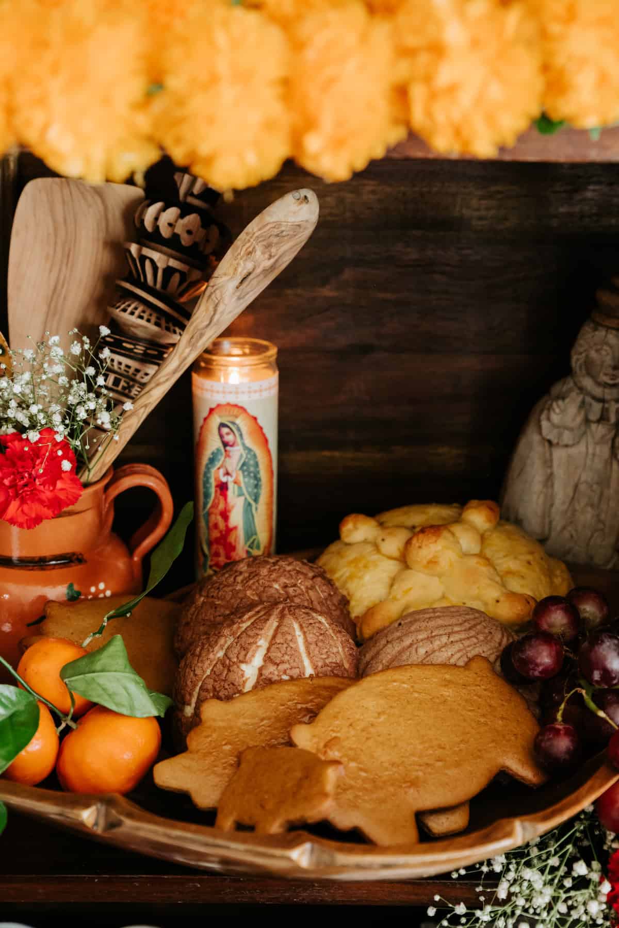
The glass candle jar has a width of 5.0 centimeters.
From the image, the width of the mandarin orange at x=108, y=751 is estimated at 5.6 centimeters.
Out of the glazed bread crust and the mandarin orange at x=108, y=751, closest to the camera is the mandarin orange.
